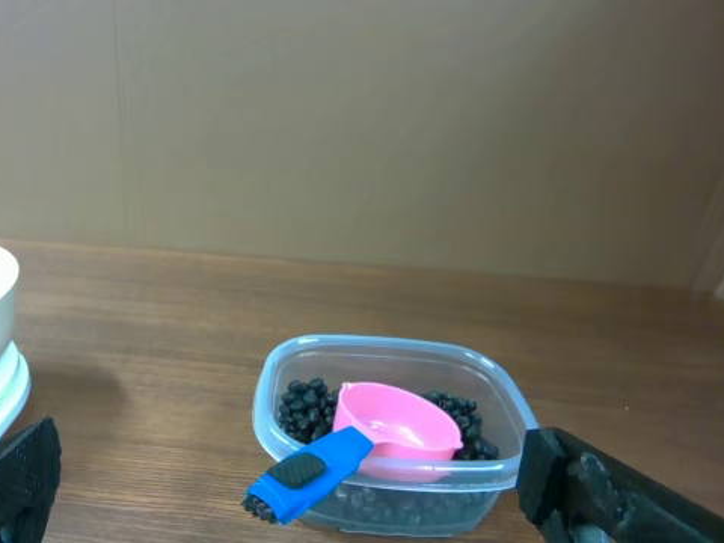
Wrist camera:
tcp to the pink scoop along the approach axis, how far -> ~7 inches
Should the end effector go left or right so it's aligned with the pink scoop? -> right
